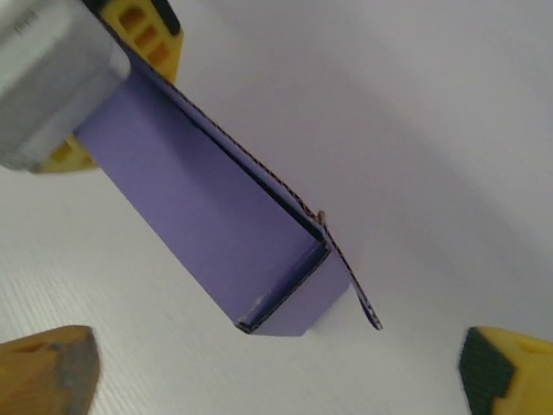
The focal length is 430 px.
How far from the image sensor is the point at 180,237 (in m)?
0.143

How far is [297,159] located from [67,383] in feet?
0.692

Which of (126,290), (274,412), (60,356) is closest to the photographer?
(60,356)

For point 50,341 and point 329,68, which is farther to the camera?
point 329,68

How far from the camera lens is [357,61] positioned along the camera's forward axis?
0.962 ft

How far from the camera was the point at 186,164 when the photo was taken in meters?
0.145

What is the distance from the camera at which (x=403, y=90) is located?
0.283m

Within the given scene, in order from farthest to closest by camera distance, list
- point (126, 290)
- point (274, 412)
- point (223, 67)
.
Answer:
point (223, 67) → point (126, 290) → point (274, 412)

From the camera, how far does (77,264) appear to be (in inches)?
10.76

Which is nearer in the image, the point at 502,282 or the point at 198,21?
the point at 502,282

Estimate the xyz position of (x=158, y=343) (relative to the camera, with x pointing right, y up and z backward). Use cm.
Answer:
(-6.9, -8.0, -25.4)

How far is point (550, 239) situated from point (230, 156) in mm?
205

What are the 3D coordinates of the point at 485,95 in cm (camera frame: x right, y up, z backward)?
(13.6, 7.3, -27.6)

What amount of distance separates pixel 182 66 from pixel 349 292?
0.643ft

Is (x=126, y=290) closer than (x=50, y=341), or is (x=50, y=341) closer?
(x=50, y=341)

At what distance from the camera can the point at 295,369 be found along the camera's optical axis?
242 millimetres

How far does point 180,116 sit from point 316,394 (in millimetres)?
170

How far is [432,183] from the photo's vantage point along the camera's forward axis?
0.264m

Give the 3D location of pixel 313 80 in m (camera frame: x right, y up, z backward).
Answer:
(0.025, 0.087, -0.293)

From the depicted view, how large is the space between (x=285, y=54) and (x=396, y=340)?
7.92 inches

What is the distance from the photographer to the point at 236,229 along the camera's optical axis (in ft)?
0.450

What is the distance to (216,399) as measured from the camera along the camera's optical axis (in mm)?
242

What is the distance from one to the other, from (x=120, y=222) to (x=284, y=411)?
0.151 meters
